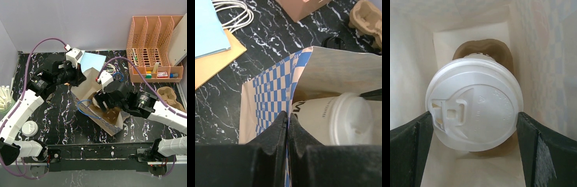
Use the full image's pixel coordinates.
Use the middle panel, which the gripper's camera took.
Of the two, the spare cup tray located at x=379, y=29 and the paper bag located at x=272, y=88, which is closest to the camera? The paper bag is closer to the camera.
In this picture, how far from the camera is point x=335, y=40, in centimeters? Point x=335, y=40 sits about 52.4 centimeters away.
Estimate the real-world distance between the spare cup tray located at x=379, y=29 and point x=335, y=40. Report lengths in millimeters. I'd say 145 millimeters.
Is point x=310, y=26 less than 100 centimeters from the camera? Yes.
